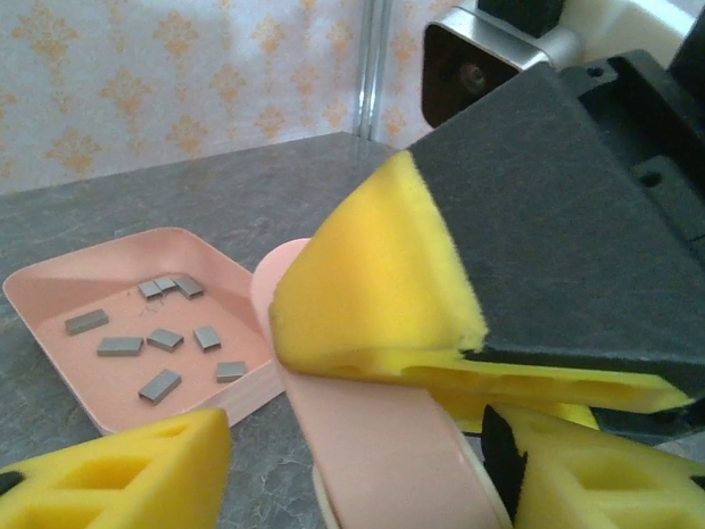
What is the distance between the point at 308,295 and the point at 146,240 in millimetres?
325

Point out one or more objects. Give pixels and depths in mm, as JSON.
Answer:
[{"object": "tray", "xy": [105, 381], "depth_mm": 278}]

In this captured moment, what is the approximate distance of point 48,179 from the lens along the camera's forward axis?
513 millimetres

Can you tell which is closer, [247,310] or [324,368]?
[324,368]

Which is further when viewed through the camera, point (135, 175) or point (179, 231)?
point (135, 175)

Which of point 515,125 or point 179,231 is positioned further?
point 179,231

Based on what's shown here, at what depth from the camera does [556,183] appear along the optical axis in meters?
0.066

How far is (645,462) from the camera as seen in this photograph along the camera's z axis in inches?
2.61

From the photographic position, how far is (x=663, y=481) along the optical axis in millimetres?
61

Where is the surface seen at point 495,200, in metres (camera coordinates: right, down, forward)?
(0.021, -0.009, 0.066)

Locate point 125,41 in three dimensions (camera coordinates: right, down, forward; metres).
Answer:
(-0.264, -0.260, 0.514)

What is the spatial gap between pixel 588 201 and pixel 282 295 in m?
0.051

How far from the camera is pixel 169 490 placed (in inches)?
2.70

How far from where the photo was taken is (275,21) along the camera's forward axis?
642 millimetres

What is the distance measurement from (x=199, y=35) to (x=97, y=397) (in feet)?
1.596

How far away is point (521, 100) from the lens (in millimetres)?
74

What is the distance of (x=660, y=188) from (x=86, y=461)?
0.334ft

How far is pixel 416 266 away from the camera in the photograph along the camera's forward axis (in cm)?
6.3
